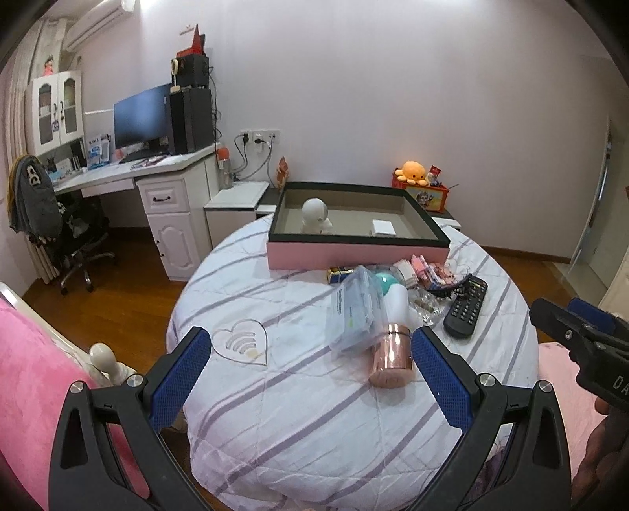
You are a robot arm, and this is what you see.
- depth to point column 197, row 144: 44 inches.
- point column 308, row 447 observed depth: 6 inches.
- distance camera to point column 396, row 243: 13 inches.
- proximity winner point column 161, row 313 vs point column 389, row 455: Point column 389, row 455.
